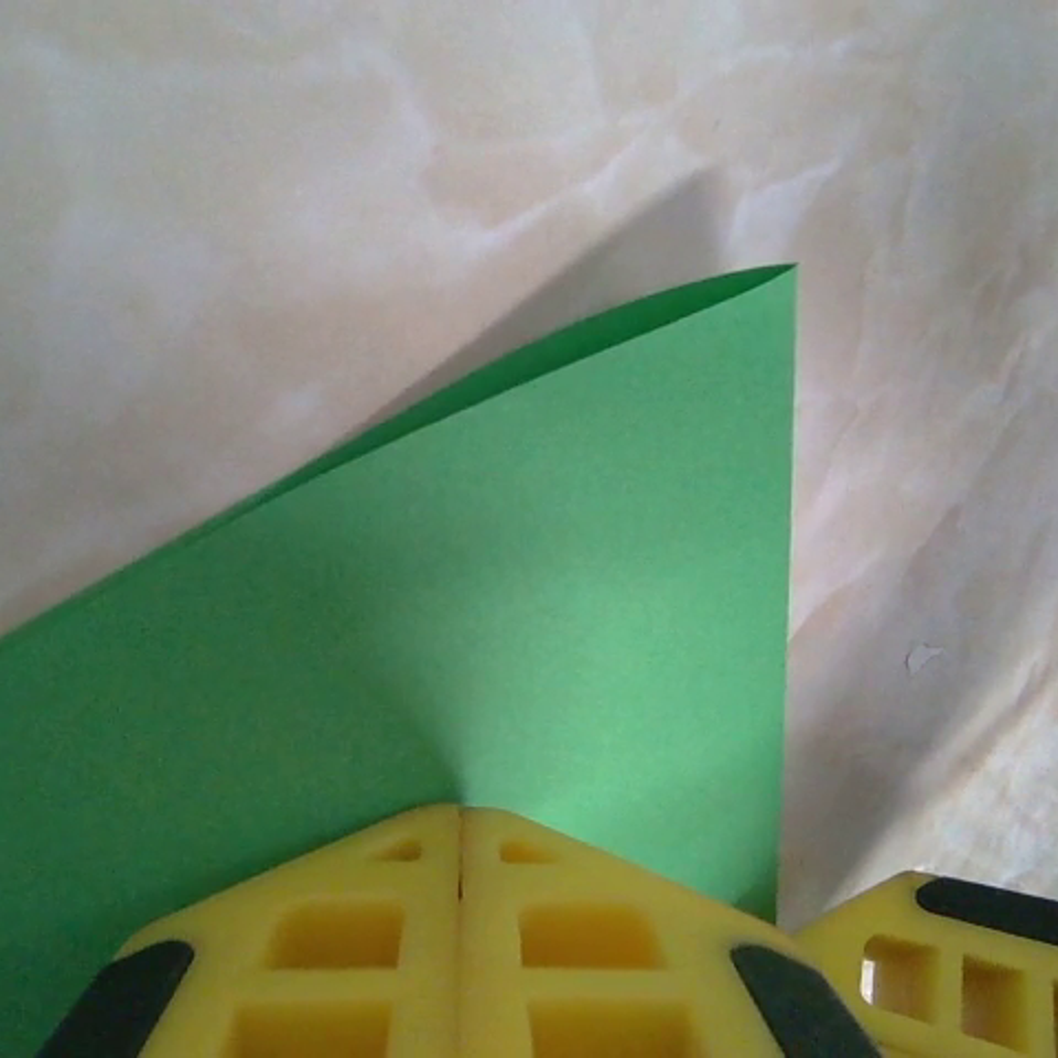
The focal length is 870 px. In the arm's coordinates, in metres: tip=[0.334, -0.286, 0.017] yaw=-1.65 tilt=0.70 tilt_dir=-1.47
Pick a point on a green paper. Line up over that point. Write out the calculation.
Green paper: pixel (514, 605)
Where the gripper would land: (453, 847)
Gap right in the picture ≈ 0.005 m
Gap up in the picture ≈ 0.028 m
Picture right, in the arm's axes = (cos(yaw), sin(yaw)) = (cos(-1.65), sin(-1.65)) = (-0.079, -0.997)
Picture up, in the arm's axes = (-sin(yaw), cos(yaw)) = (0.997, -0.079)
Move = gap right · picture right + gap up · picture up = 0.005 · (-0.079, -0.997) + 0.028 · (0.997, -0.079) = (0.028, -0.007) m
Target = tip + move = (0.334, -0.286) + (0.028, -0.007) = (0.362, -0.293) m
Distance to move = √(0.028² + (-0.007)²) = 0.029 m
Lined up to begin with (within 0.02 m)? 0.029 ≥ 0.02, so no
